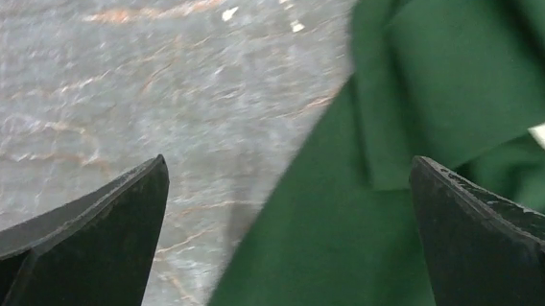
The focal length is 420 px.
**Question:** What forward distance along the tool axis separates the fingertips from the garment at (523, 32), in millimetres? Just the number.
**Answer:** 89

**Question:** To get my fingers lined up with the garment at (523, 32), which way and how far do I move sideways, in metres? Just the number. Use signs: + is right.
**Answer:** 0.121

